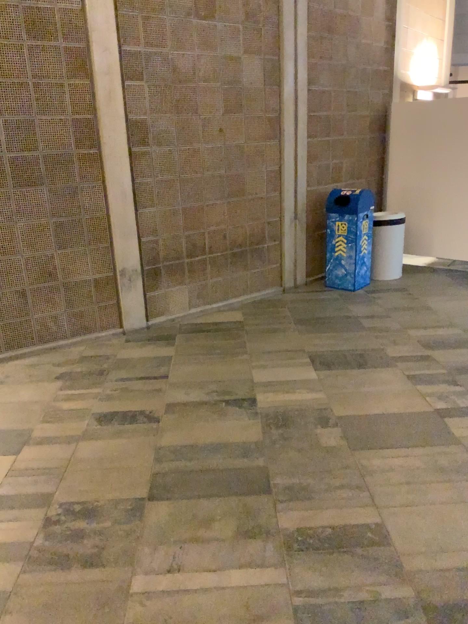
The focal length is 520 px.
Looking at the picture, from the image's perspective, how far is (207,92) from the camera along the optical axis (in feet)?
15.1

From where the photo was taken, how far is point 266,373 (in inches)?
147

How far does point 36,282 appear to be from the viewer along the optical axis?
4133 millimetres

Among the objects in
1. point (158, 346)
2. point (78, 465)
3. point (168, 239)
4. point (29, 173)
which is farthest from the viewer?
point (168, 239)

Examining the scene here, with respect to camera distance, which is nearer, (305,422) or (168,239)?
(305,422)

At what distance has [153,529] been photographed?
2258 mm

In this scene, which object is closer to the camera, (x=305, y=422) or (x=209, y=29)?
(x=305, y=422)

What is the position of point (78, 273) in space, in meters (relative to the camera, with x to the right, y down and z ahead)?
(-1.29, -0.27, 4.28)

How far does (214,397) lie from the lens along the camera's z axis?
3416mm

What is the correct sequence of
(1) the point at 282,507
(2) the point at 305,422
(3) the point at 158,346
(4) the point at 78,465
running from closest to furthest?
(1) the point at 282,507 → (4) the point at 78,465 → (2) the point at 305,422 → (3) the point at 158,346

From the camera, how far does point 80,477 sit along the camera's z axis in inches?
103

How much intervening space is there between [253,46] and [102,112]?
1676 millimetres

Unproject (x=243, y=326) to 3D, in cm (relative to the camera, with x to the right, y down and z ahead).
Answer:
(10, 19, 460)

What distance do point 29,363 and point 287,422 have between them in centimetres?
218

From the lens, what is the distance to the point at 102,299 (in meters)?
4.46

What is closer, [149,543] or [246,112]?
[149,543]

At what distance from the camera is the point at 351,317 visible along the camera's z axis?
15.4ft

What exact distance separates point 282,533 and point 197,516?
39cm

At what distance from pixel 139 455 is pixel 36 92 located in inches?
108

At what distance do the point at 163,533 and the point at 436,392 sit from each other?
1988mm

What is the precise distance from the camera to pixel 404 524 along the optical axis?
2213 millimetres

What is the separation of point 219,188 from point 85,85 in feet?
4.88

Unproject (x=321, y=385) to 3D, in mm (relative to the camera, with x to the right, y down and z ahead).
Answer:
(601, 541, 3496)
